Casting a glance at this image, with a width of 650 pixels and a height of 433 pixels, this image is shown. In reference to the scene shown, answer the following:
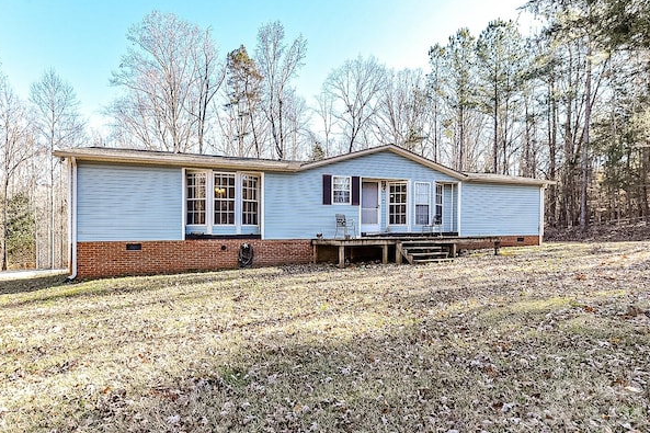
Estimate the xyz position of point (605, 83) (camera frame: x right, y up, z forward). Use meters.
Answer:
(15.64, 7.41, 20.80)

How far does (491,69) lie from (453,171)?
12808 mm

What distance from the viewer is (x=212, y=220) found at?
10.6m

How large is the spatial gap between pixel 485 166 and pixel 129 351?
3023 centimetres

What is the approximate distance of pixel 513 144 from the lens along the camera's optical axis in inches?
1098

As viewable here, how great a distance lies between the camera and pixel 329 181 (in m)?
11.9

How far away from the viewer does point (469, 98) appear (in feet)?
77.0

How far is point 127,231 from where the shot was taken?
32.0 ft

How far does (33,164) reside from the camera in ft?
71.0

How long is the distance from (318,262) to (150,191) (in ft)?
17.7

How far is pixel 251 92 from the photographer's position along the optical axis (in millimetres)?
23850

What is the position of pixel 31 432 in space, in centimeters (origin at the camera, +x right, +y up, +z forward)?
(-214, -157, 266)

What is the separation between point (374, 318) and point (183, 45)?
21878mm

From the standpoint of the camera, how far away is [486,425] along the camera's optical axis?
2.73 metres

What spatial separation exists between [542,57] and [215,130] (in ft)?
66.1

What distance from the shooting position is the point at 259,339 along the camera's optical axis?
4571 mm

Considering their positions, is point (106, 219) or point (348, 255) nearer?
point (106, 219)

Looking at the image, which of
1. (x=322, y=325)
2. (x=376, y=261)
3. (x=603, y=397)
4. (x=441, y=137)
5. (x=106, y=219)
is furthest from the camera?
(x=441, y=137)

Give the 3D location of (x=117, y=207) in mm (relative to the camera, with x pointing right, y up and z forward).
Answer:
(-5469, 235, 9625)

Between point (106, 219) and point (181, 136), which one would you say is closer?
point (106, 219)

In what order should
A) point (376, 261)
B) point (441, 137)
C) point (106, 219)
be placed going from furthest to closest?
1. point (441, 137)
2. point (376, 261)
3. point (106, 219)

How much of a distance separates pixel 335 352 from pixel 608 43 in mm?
6054

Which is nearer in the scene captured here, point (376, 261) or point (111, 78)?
point (376, 261)
